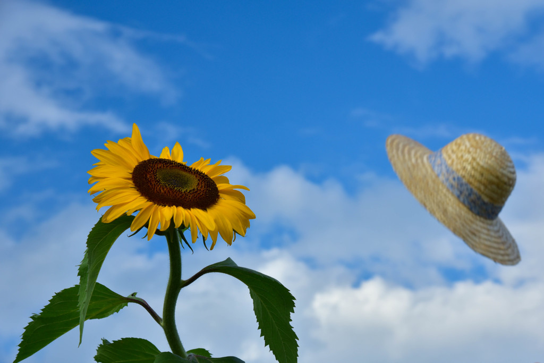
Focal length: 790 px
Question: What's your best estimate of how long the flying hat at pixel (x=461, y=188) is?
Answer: 0.4 m

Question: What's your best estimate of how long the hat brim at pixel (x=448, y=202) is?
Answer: 0.4 m

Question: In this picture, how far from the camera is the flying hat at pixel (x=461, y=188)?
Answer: 1.7 m

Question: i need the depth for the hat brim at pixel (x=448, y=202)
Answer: 1.7 m

